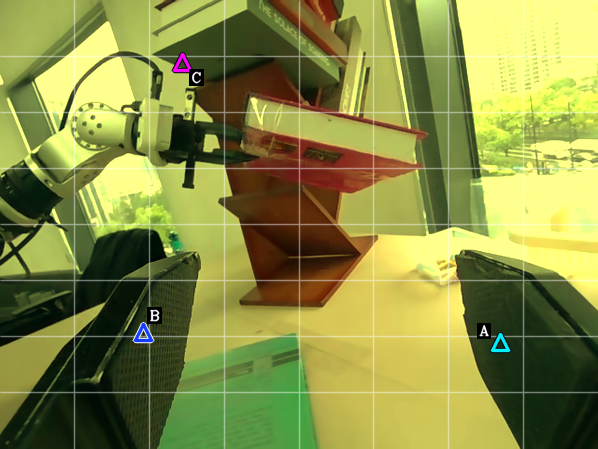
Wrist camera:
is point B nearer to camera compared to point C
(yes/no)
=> Yes.
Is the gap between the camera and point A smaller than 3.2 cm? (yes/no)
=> No.
